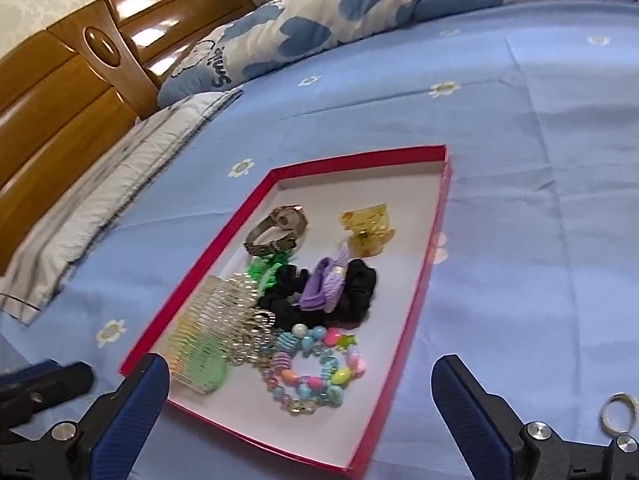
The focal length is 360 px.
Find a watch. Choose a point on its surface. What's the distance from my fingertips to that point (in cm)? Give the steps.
Where the fingertips would meet: pixel (300, 356), depth ~ 12.9 cm
Watch: pixel (284, 217), depth ~ 34.5 cm
Forward = object depth - fingertip depth = 34.5 - 12.9 = 21.6 cm
Right of the fingertips ~ -1.3 cm
Down from the fingertips ~ -7.6 cm
Straight-line distance = sqrt(forward**2 + right**2 + down**2) = sqrt(21.6**2 + (-1.3)**2 + (-7.6)**2) = 22.9 cm
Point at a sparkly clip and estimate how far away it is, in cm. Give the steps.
Pixel: (369, 224)
Opposite edges: (361, 209), (376, 254)
Apparent size = sqrt((376 - 361)**2 + (254 - 209)**2) = 47 px
Physical size ~ 3.7 cm
Distance = focal length * physical size / apparent size = 360 * 3.7 / 47 = 28.3 cm
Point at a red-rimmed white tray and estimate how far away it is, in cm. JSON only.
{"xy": [336, 439], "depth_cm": 18.0}
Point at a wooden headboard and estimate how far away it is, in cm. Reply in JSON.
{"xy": [69, 80], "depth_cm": 86.1}
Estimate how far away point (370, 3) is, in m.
0.710
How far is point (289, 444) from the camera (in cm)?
18.9
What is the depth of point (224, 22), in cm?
134.3
